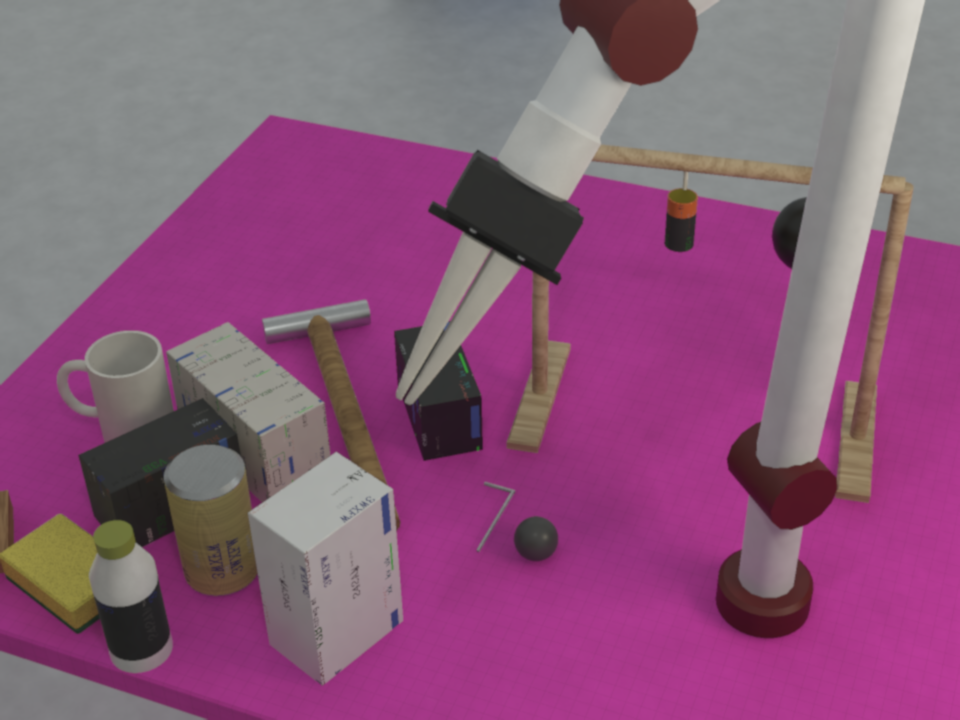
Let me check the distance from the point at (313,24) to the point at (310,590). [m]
3.10

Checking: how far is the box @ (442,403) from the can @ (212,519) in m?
0.25

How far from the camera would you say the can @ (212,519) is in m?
1.22

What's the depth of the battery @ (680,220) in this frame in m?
1.27

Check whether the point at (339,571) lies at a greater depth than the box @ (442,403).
Nope.

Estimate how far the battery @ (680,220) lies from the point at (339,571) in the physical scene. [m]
0.42

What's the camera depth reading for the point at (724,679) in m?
1.20

